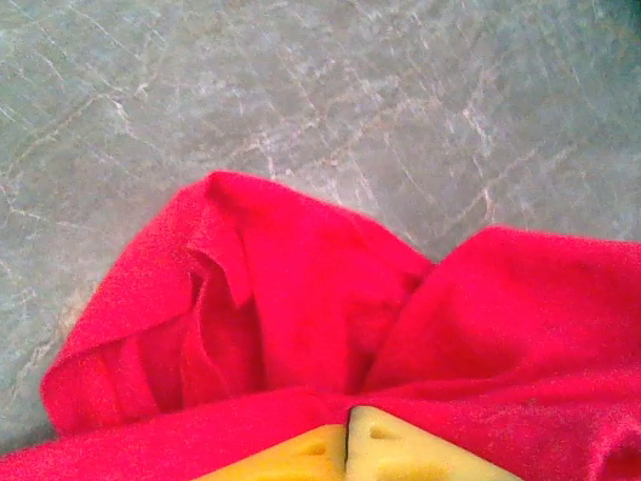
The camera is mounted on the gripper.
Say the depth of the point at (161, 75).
0.200 metres
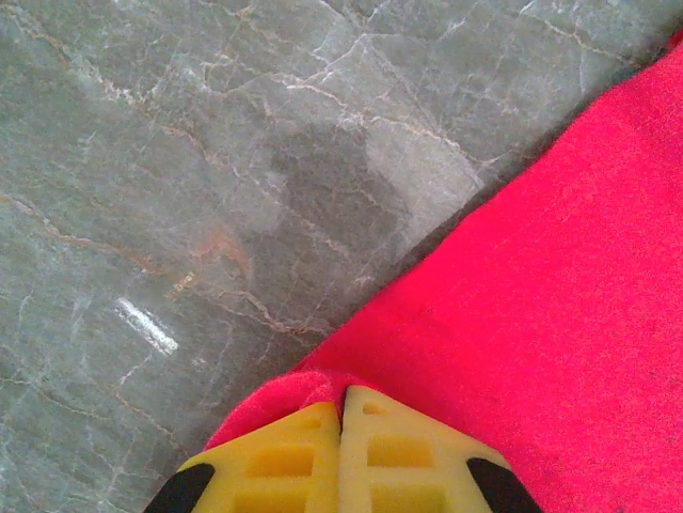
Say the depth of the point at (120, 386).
0.140 metres
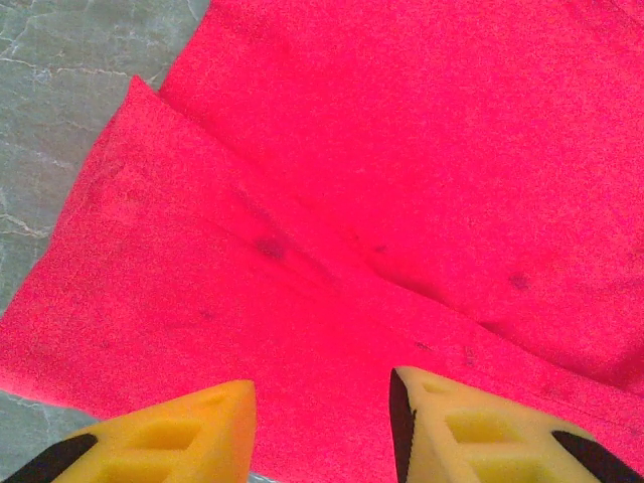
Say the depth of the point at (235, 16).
0.180 metres
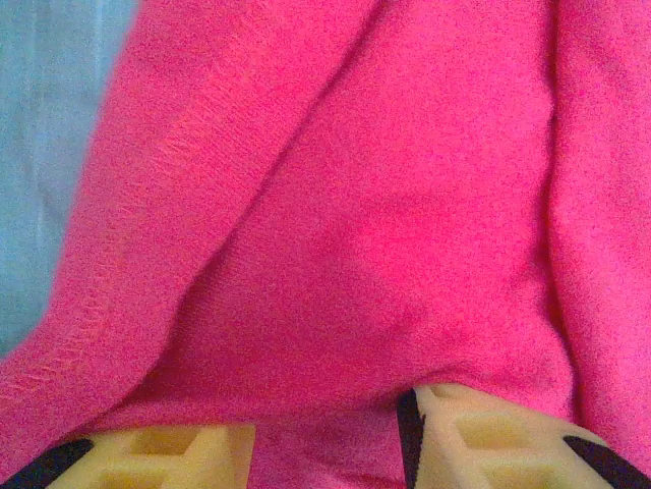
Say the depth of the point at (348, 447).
0.093 metres
